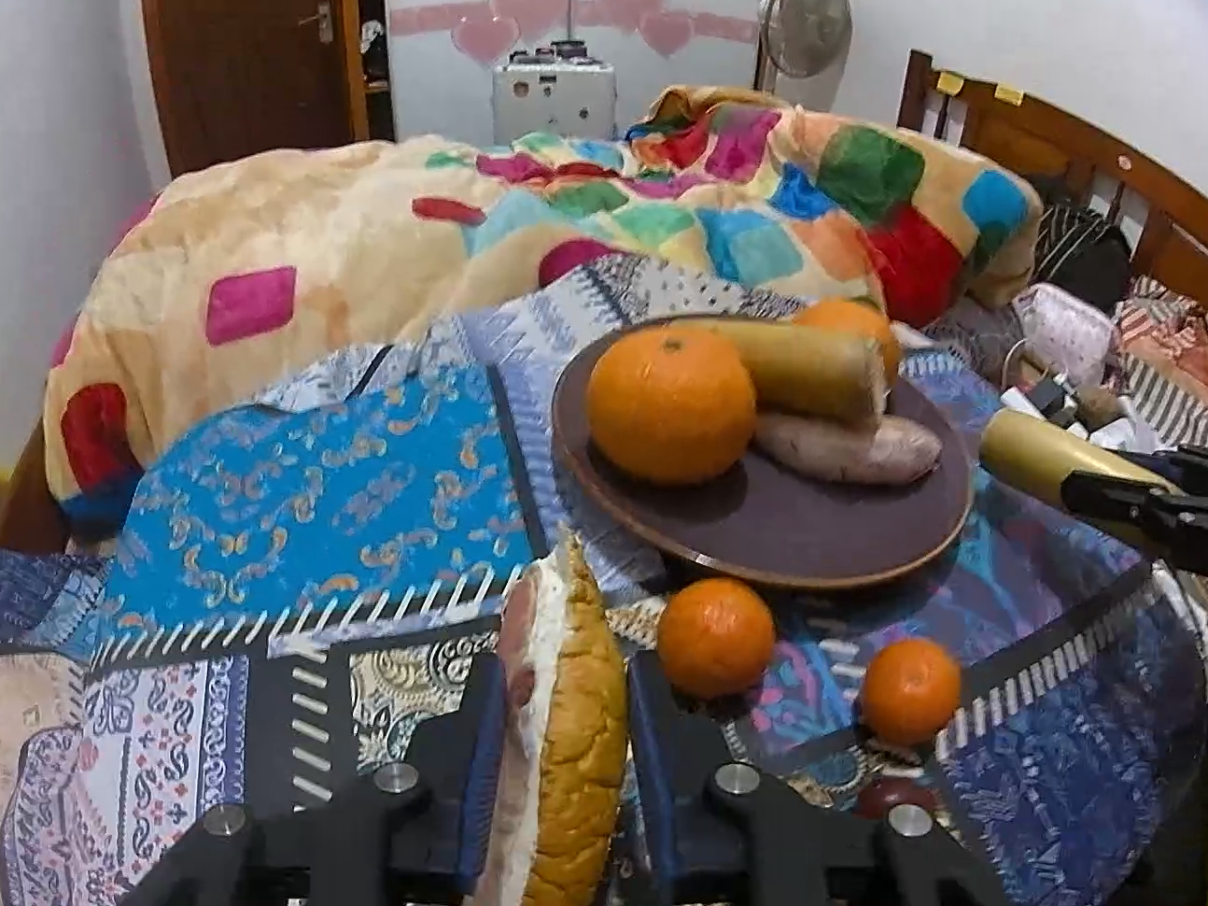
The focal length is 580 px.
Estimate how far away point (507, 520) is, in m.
0.228
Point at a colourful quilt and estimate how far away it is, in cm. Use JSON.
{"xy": [269, 261], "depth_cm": 46.1}
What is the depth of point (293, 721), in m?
0.167
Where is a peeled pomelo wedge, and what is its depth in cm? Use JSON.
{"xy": [565, 670], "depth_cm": 11.1}
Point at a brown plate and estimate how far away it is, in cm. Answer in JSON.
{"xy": [772, 526], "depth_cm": 21.6}
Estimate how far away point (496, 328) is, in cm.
42.0
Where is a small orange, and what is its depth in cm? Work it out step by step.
Position in the image: (715, 636)
Endpoints: (704, 580), (727, 695)
Apparent span = √((727 − 704)² + (695 − 580)²) = 117 px
Physical span ≈ 3.5 cm
Depth = focal length × physical span / apparent span = 580 × 3.5 / 117 = 17.4 cm
